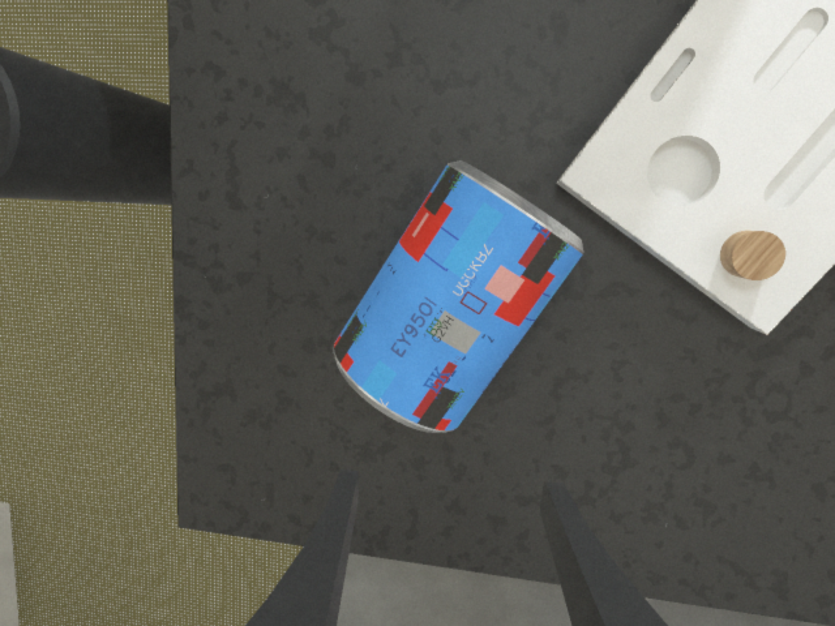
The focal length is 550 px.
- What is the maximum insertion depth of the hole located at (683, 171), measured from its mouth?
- ~0.4 in
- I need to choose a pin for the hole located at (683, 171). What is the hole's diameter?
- ~1.3 in
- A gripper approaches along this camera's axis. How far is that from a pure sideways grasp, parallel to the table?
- ~77°
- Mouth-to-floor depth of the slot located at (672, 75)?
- ~0.2 in
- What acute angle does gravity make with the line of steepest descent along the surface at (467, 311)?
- ~78°
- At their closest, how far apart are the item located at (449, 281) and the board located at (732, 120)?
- ~0.7 in
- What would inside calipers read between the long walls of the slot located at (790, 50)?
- ~0.4 in
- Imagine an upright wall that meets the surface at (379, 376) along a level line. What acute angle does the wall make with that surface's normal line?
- ~13°
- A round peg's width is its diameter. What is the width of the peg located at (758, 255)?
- ~0.9 in
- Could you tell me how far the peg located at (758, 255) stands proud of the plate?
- ~0.6 in
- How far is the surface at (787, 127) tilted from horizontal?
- ~0°
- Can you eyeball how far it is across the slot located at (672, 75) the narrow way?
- ~0.2 in
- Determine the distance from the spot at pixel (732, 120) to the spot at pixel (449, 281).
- ~5.9 in
